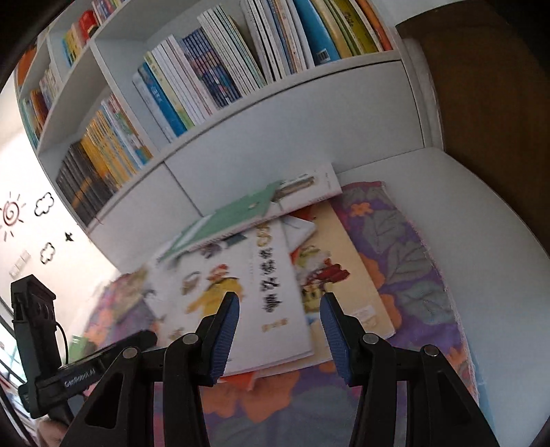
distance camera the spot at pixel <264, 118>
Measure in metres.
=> Close to 0.303 metres.
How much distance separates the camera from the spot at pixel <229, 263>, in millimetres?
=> Looks like 241 millimetres.
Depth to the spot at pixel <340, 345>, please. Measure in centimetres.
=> Maybe 8.0 centimetres.
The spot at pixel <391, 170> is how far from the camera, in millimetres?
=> Approximately 286 millimetres.
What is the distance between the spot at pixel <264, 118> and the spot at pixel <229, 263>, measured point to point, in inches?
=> It's about 9.4 inches.
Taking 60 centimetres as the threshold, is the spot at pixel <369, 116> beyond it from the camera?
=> No.
